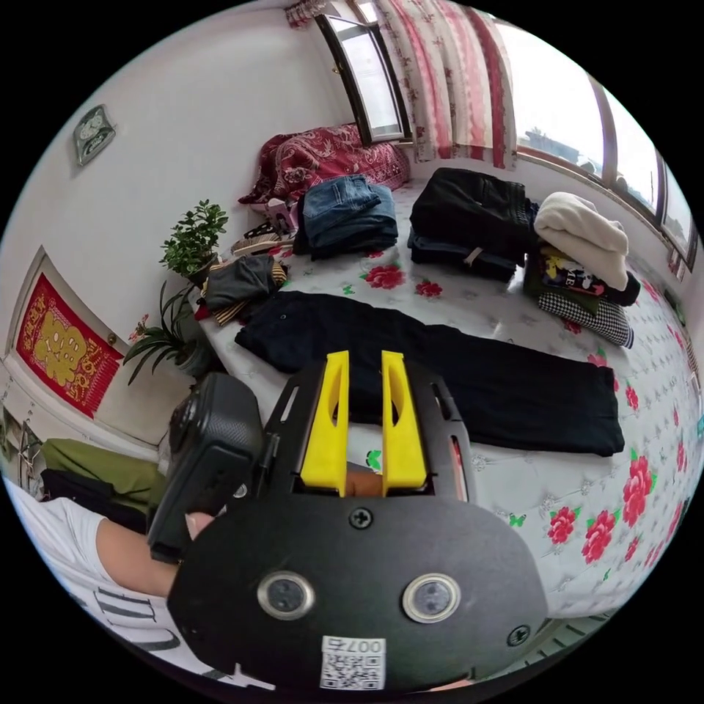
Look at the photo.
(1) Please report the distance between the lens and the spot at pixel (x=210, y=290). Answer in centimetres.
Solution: Approx. 58.1 cm
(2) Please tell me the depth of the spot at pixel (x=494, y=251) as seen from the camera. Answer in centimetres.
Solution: Approx. 43.5 cm
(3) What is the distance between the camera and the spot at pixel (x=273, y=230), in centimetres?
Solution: Approx. 94.7 cm
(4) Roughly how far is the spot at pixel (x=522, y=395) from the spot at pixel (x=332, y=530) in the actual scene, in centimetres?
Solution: Approx. 43.1 cm
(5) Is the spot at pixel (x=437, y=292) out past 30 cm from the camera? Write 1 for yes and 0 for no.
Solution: 1
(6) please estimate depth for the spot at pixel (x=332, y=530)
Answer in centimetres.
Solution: Approx. 4.2 cm
